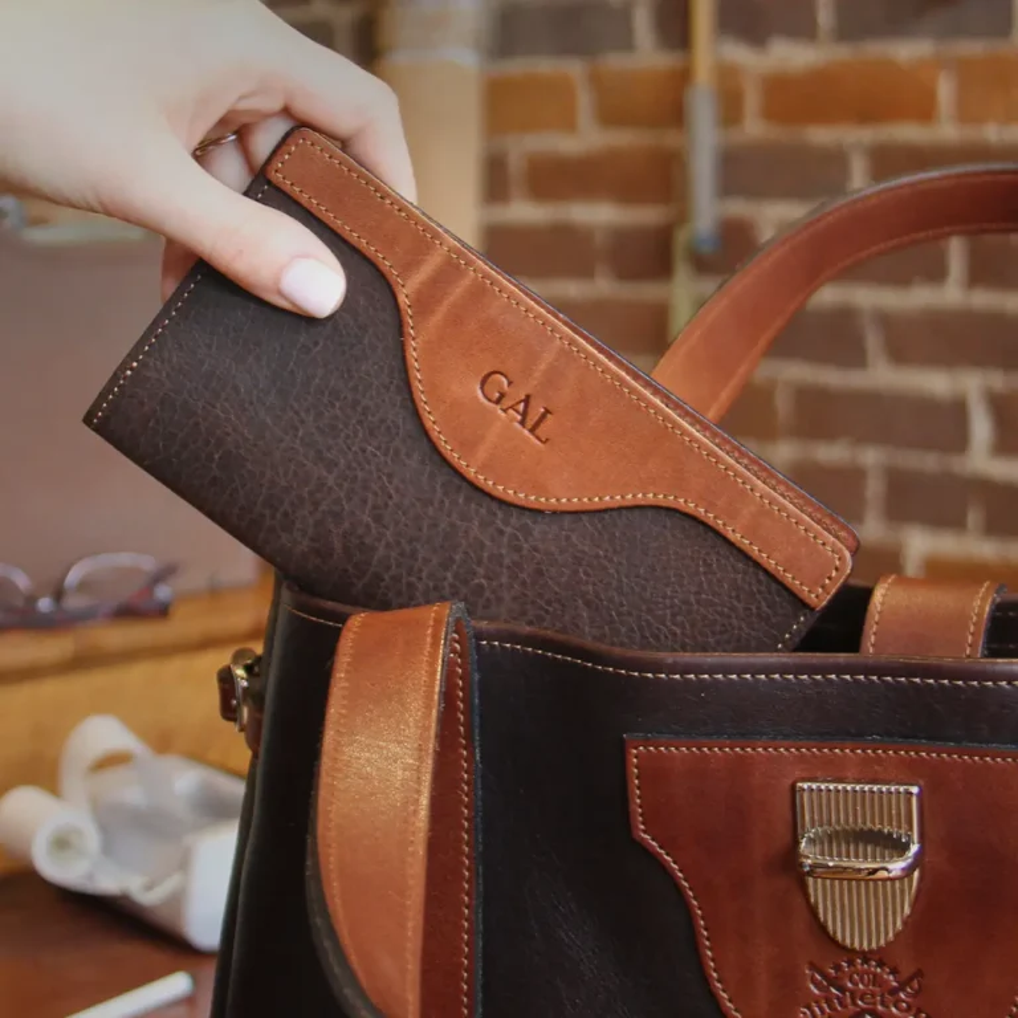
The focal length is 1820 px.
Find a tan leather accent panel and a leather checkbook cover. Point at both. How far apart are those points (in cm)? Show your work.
Tan leather accent panel: pixel (554, 393), depth ≈ 50.5 cm
Leather checkbook cover: pixel (463, 442), depth ≈ 50.3 cm
Offset in the image plane ≈ 2.9 cm
Depth offset = 50.5 - 50.3 = 0.2 cm
Distance = sqrt(offset in the image plane^2 + depth offset^2) = sqrt(2.9^2 + 0.2^2) = 2.9 cm
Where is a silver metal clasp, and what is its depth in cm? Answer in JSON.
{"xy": [859, 856], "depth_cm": 45.7}
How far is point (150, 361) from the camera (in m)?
0.506
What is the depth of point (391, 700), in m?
0.459
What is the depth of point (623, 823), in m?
0.474
